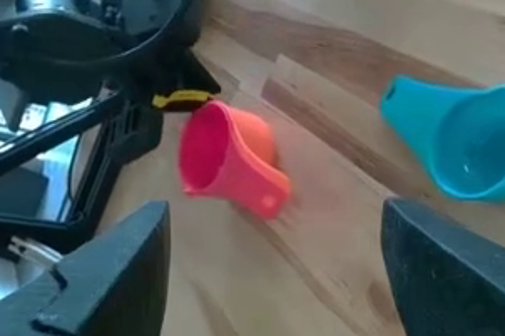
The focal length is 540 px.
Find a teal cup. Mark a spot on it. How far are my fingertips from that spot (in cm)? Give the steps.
Where the fingertips would meet: pixel (283, 221), depth ~ 10.9 cm
Teal cup: pixel (467, 129), depth ~ 31.2 cm
Ahead = object depth - fingertip depth = 31.2 - 10.9 = 20.3 cm
Right of the fingertips ~ 12.6 cm
Down from the fingertips ~ -1.8 cm
Distance = sqrt(ahead**2 + right**2 + down**2) = sqrt(20.3**2 + 12.6**2 + (-1.8)**2) = 24.0 cm
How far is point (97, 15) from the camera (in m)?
0.41
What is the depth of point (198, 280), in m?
0.54
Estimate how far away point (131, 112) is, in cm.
42.4
